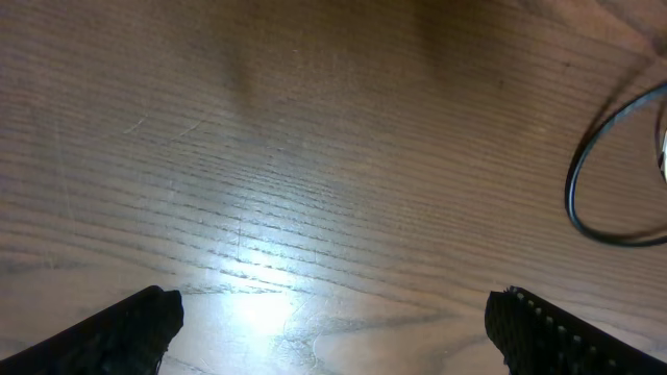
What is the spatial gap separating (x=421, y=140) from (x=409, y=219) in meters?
0.046

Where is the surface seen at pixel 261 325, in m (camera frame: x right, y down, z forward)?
(-0.046, 0.084, 0.207)

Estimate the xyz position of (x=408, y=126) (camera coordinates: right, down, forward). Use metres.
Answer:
(0.038, -0.033, 0.180)

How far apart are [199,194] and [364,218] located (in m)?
0.090

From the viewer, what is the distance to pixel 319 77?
0.544ft

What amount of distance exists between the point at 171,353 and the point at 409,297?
158 millimetres

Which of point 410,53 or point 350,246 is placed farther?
point 350,246

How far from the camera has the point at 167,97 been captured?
159 mm

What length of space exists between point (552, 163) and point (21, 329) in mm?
317

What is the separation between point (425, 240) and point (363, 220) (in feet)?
0.136

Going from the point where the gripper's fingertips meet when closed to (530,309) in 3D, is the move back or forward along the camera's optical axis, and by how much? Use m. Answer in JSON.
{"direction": "back", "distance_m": 0.018}

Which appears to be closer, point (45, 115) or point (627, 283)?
point (45, 115)

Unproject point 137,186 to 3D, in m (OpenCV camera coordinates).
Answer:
(-0.101, 0.000, 0.171)

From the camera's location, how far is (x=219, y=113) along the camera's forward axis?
165 mm

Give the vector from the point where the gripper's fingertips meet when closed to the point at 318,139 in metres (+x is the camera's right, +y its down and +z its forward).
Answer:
(-0.008, -0.059, 0.080)

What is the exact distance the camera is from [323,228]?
0.629ft

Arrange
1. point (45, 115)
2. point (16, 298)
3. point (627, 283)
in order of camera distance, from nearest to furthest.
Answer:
point (45, 115) < point (16, 298) < point (627, 283)

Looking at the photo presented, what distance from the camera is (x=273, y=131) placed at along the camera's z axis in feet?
0.562

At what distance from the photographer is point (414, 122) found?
179 mm

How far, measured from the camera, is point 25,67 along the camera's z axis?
148 mm

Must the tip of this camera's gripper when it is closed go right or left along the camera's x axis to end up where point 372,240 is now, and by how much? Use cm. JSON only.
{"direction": "right", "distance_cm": 2.2}

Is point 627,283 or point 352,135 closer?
point 352,135

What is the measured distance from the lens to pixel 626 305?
0.243 m

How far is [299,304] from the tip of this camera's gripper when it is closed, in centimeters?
11.8

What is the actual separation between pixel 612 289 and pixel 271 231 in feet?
0.787

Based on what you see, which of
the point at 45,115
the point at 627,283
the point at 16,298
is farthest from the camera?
the point at 627,283

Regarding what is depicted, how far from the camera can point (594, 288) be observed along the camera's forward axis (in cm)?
23.3
